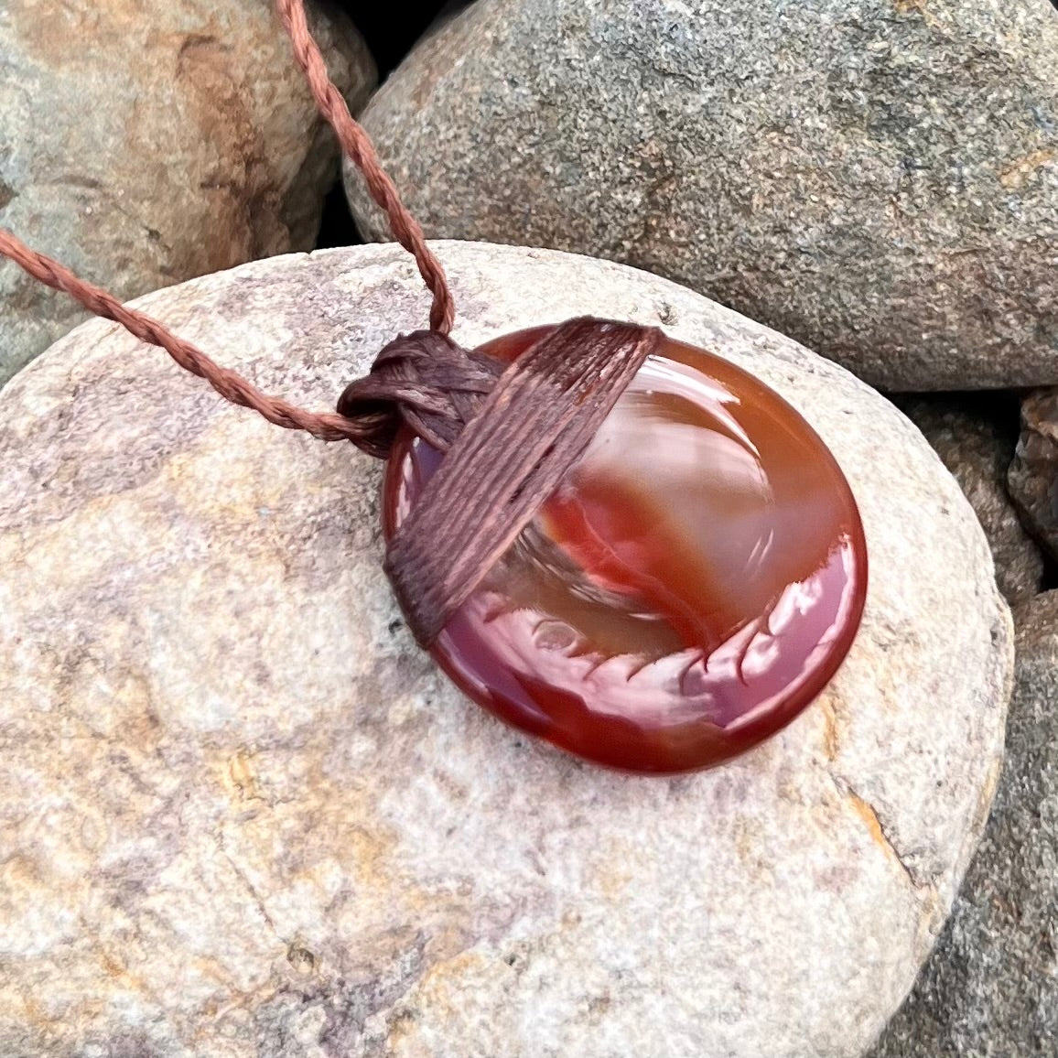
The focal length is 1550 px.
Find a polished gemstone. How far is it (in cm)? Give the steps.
Pixel: (663, 574)
Endpoints: (490, 709), (825, 447)
Size in the image = sqrt((825 - 490)^2 + (709 - 447)^2) = 425 px
True size: about 3.6 cm
Depth = focal length * true size / size in the image = 1550 * 3.6 / 425 = 13.1 cm
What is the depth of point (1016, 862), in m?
0.171
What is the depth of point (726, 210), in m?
0.178
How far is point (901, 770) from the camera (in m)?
0.145
